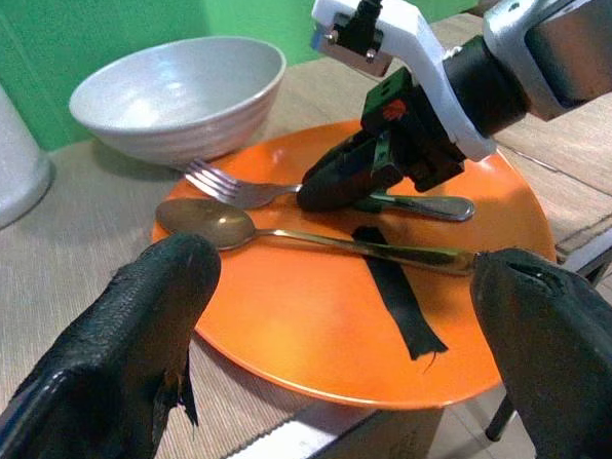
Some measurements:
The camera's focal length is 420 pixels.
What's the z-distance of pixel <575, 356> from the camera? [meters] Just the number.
0.065

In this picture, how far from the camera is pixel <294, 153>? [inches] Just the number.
12.3

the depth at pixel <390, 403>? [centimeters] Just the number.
16.3

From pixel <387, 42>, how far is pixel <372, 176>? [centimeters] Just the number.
6.3

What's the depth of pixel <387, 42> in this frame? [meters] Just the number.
0.177

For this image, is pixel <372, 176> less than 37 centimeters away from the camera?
Yes

